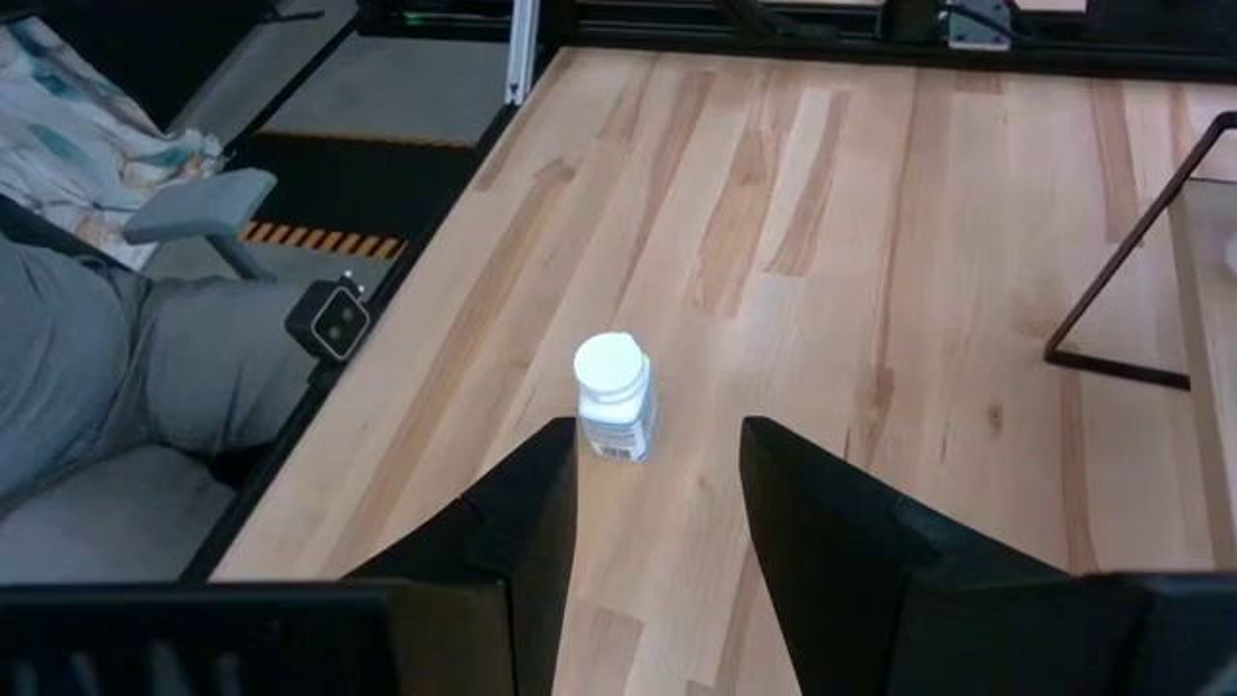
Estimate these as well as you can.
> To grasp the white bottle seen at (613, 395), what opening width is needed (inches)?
1.7 in
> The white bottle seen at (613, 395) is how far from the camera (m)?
0.347 m
